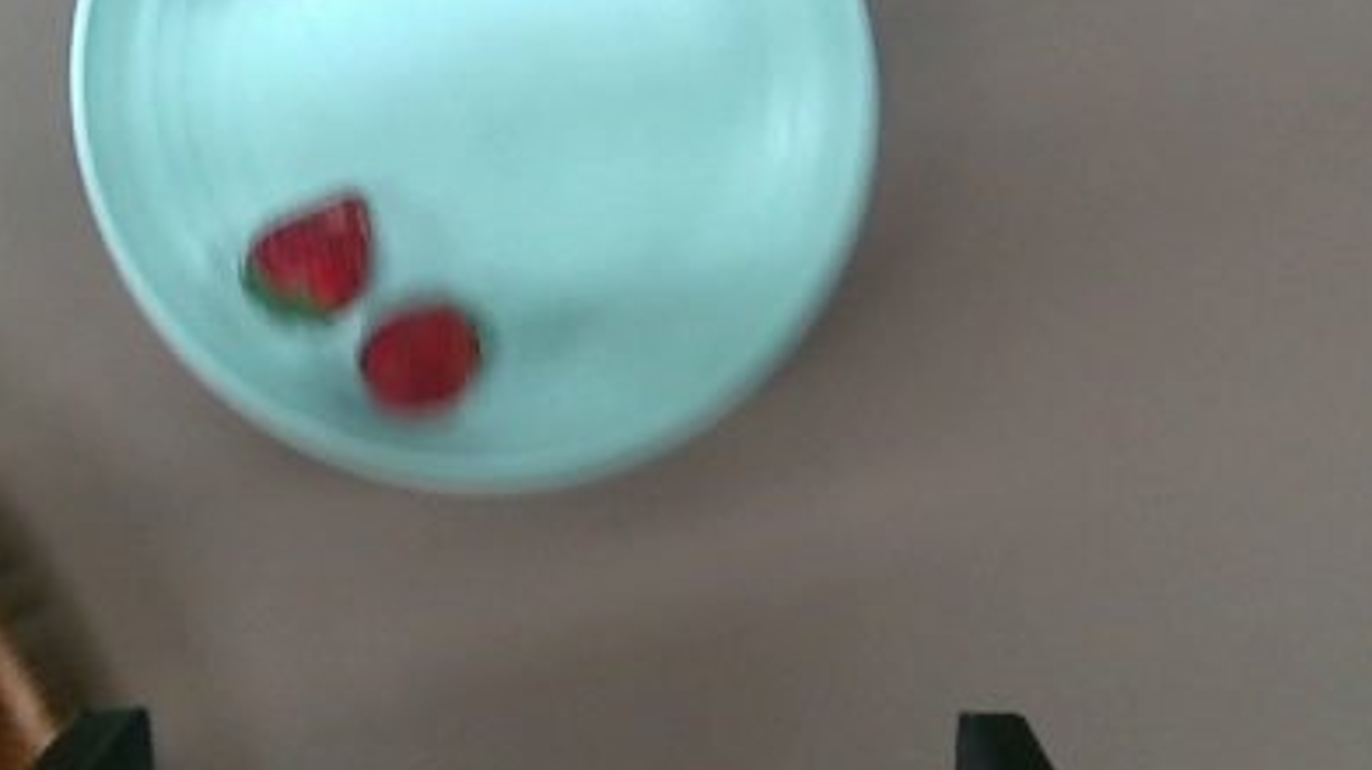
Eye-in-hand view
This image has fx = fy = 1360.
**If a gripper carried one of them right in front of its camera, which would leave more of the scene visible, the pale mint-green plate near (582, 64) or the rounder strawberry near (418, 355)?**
The rounder strawberry

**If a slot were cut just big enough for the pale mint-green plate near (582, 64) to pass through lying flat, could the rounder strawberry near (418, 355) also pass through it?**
Yes

